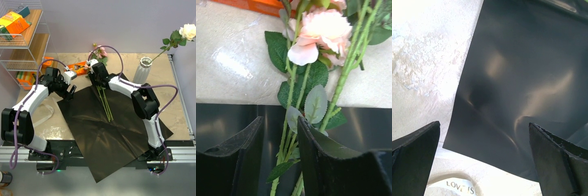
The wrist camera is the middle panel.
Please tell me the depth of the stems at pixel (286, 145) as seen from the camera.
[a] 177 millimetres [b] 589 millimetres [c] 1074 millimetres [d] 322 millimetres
a

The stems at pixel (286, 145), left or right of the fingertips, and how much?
right by 7 millimetres

